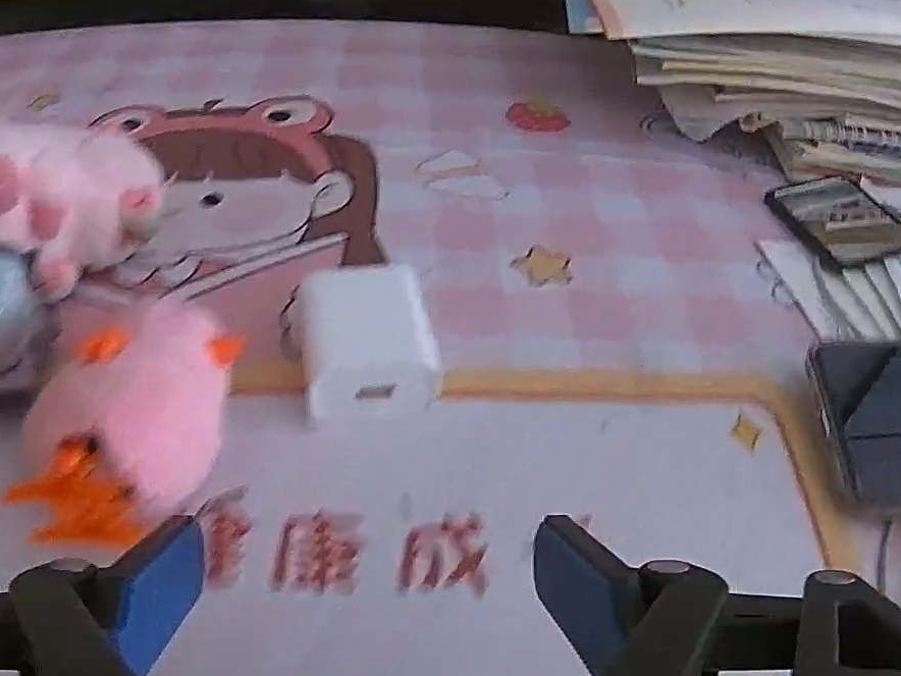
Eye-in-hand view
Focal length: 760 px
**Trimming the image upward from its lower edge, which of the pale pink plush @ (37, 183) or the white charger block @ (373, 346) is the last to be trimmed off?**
the pale pink plush

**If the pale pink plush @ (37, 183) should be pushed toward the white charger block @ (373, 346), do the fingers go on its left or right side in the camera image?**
left

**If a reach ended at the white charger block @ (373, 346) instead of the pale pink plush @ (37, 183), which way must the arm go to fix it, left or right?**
left

